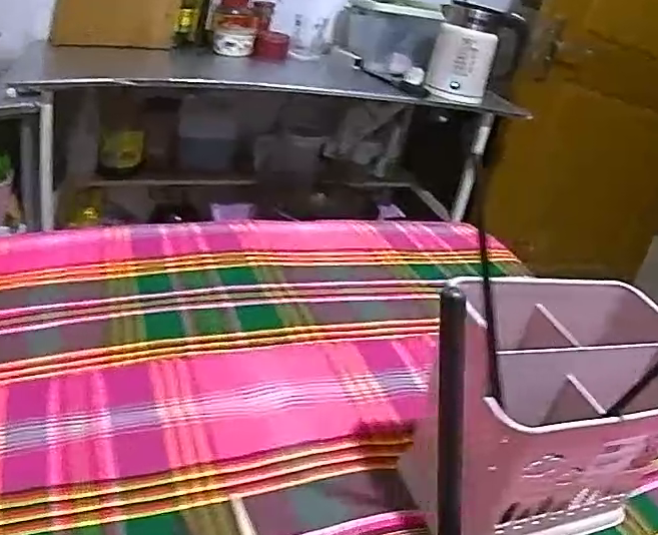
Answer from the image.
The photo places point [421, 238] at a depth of 2.4 feet.
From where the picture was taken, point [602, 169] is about 5.8 feet away.
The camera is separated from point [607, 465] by 1.1 feet.
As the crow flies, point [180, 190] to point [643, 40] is 4.5 feet.
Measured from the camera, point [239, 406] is 1.4 feet away.
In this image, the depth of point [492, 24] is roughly 4.4 feet.
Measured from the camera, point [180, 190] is 5.5 feet away.
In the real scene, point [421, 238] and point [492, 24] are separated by 2.8 feet, point to point.
